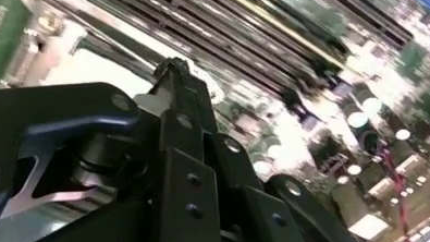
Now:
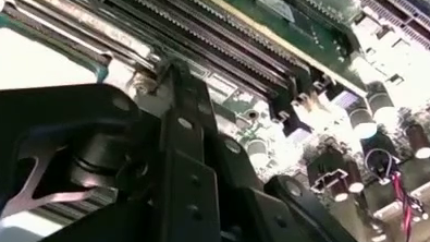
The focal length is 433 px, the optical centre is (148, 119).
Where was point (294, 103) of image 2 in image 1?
[305, 96]
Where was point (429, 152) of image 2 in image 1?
[406, 133]
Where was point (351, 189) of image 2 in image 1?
[350, 171]
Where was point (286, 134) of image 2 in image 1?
[302, 123]
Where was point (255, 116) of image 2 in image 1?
[271, 116]
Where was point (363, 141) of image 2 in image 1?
[355, 129]
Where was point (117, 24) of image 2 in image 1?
[168, 44]
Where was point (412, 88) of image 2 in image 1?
[387, 85]
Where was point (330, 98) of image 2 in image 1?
[332, 90]
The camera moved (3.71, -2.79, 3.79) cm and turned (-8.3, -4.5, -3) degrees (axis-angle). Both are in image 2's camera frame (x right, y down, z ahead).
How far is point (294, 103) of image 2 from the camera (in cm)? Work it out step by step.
In image 1: (305, 96)
Lens distortion: small
With the camera's turn undone = (305, 96) rotated by (8.3, 4.5, 3) degrees = (351, 40)
Shift in y = 40 - 103 = -63 px
Pixels from centre = 40 - 119 = -79 px
Depth = (focal length * move down - pixels from centre * move ahead) / shift = (433 * (-2.79) - (-79) * 3.79) / (-63) = (-1208.07 - (-299.41)) / (-63) = -908.66 / (-63) = 14.4 cm
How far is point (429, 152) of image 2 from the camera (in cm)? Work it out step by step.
In image 1: (406, 133)
Lens distortion: small
With the camera's turn undone = (406, 133) rotated by (8.3, 4.5, 3) degrees = (456, 84)
Shift in y = 84 - 152 = -68 px
Pixels from centre = 84 - 119 = -35 px
Depth = (focal length * move down - pixels from centre * move ahead) / shift = (433 * (-2.79) - (-35) * 3.79) / (-68) = (-1208.07 - (-132.65)) / (-68) = -1075.42 / (-68) = 15.8 cm
